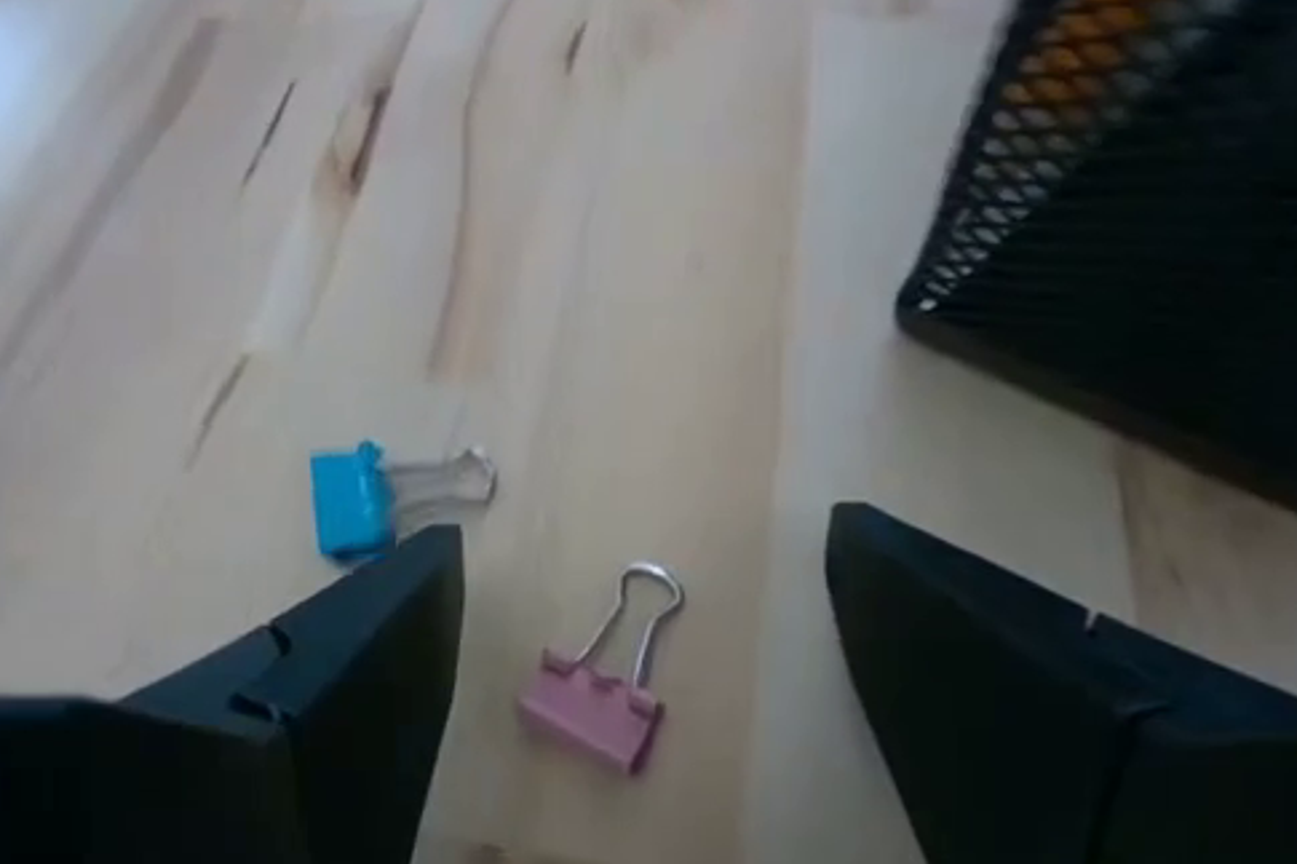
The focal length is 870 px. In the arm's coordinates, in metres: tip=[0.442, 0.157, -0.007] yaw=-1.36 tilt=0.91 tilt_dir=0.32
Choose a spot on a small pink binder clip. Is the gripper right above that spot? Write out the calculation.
Small pink binder clip: pixel (595, 710)
Where the gripper would land: (652, 552)
Gap right in the image ≈ -0.006 m
Gap up in the image ≈ -0.020 m
Image right, in the arm's axes = (cos(yaw), sin(yaw)) = (cos(-1.36), sin(-1.36)) = (0.209, -0.978)
Image up, in the arm's axes = (-sin(yaw), cos(yaw)) = (0.978, 0.209)
Move = gap right · image right + gap up · image up = -0.006 · (0.209, -0.978) + (-0.020) · (0.978, 0.209) = (-0.021, 0.002) m
Target = tip + move = (0.442, 0.157) + (-0.021, 0.002) = (0.421, 0.159) m
Length of the move = √((-0.021)² + 0.002²) = 0.021 m
Lined up (within 0.02 m)? 0.021 ≥ 0.02, so no
